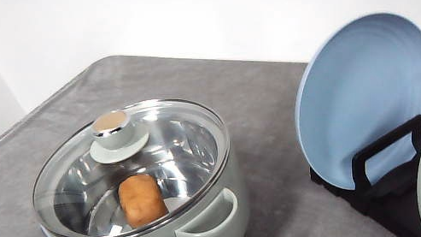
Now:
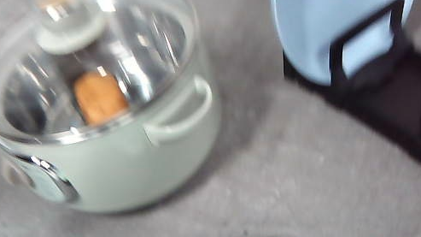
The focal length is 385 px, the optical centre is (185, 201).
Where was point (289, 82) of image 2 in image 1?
[315, 184]
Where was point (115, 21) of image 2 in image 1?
[157, 130]
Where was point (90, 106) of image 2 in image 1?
[129, 203]
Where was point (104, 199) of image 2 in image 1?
out of view
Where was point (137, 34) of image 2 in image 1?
[176, 140]
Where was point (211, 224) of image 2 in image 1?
out of view
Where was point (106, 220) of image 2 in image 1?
out of view
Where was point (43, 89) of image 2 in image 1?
[89, 188]
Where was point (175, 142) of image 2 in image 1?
out of view
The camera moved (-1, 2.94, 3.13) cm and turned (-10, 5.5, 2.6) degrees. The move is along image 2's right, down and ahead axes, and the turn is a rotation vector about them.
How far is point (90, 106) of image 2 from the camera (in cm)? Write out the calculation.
Same point in image 1: (129, 203)
Lens distortion: small
Corrected for the turn = (129, 203) rotated by (10, -5.5, -2.6) degrees = (88, 138)
Parallax in y = 138 − 106 = 32 px
Pixels from centre = 138 − 201 = -63 px
Depth = (focal length × move down − pixels from centre × move ahead) / parallax = (385 × 2.94 − (-63) × 3.13) / 32 = (1131.9 − (-197.19)) / 32 = 1329.09 / 32 = 41.5 cm
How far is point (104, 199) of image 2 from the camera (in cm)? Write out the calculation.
Same point in image 1: out of view, so can't triangulate
Depth ≈ 39.7 cm
